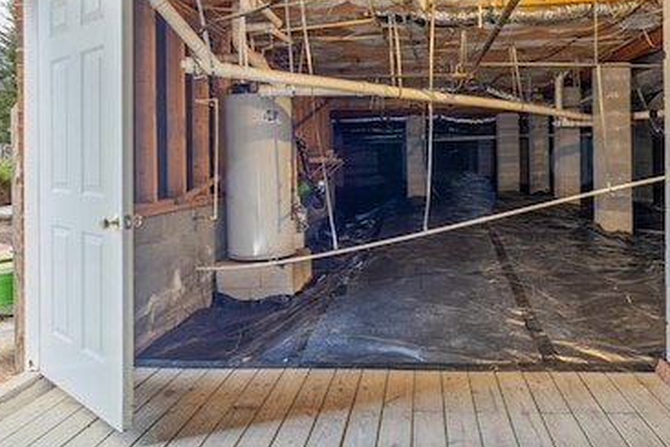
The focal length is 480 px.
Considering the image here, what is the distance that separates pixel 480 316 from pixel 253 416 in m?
1.71

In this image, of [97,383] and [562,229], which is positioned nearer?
[97,383]

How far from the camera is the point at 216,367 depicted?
8.33 ft

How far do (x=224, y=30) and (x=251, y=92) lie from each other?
1.69 feet

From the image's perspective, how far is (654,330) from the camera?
2.78 metres

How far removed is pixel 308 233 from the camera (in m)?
6.29

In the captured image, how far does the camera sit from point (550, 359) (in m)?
2.47

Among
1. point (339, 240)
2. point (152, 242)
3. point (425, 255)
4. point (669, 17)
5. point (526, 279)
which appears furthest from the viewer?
point (339, 240)

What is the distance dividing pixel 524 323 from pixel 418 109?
644cm

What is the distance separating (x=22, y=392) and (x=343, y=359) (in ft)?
4.67

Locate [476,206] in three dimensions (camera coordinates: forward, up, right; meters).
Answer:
(7.58, 0.31, 2.32)

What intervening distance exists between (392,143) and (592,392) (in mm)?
10845

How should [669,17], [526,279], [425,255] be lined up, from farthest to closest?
[425,255] > [526,279] > [669,17]

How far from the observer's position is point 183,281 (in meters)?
3.57

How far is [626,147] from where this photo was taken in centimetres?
526

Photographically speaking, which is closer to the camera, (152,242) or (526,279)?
(152,242)

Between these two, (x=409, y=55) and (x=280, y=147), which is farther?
(x=409, y=55)

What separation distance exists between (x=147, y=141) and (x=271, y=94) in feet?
3.51

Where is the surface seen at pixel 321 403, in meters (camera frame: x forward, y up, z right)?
(2.12, -0.73, -0.04)

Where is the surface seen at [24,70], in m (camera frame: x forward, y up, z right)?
(2.43, 0.76, -1.48)

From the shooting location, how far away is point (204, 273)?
386cm

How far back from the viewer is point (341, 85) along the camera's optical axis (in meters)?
3.37

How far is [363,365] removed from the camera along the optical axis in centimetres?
247
